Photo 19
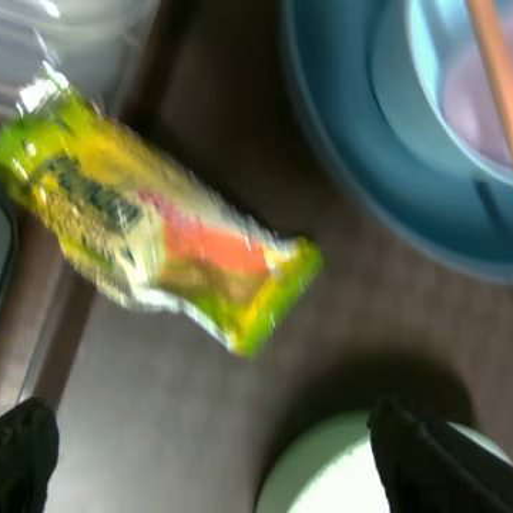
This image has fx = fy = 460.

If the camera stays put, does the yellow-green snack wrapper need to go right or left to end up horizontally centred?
right
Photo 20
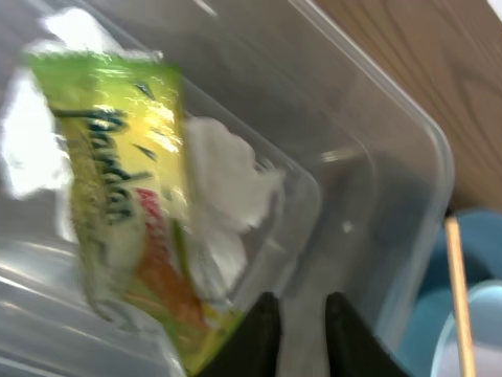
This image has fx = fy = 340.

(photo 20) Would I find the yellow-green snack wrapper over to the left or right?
left
